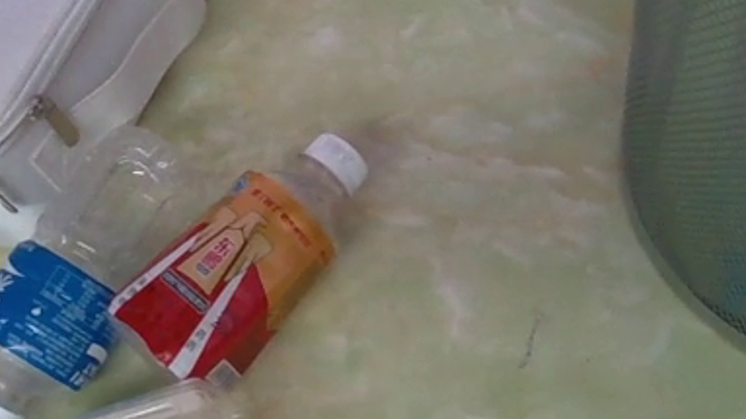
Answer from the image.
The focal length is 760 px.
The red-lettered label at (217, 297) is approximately six centimetres in width.
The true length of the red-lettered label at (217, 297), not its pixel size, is nine centimetres.
